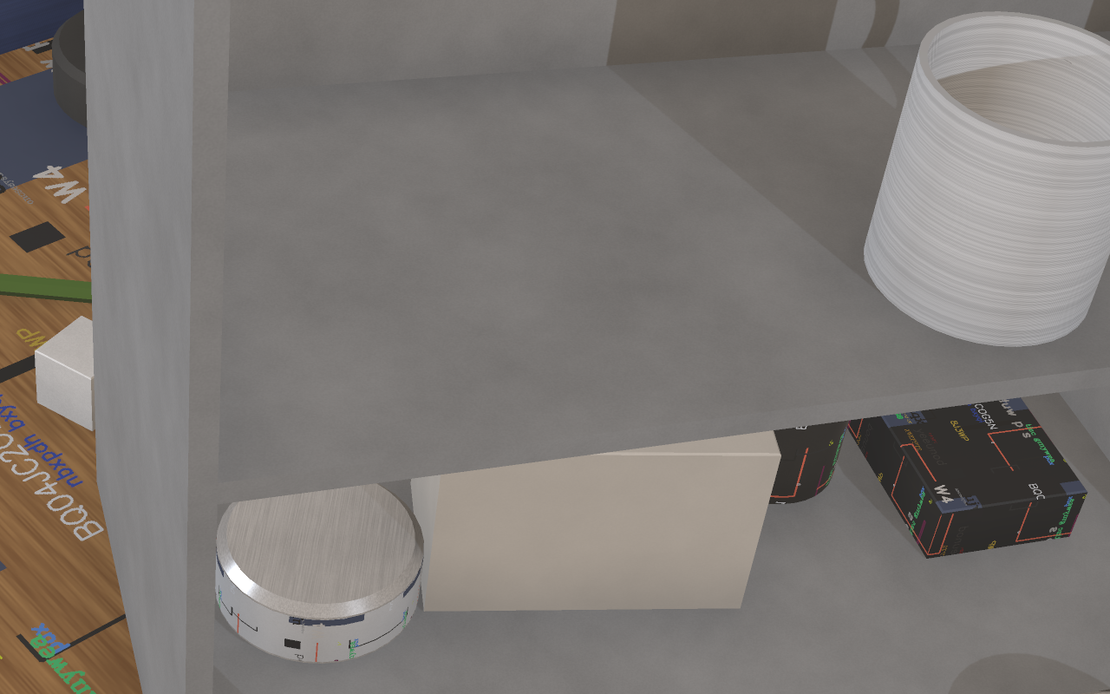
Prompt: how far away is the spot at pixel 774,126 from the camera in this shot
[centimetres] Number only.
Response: 81.4

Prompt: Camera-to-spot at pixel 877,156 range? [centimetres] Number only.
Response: 80.6

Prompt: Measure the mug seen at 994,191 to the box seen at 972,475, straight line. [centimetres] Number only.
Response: 25.8

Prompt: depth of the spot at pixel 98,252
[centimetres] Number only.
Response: 78.5

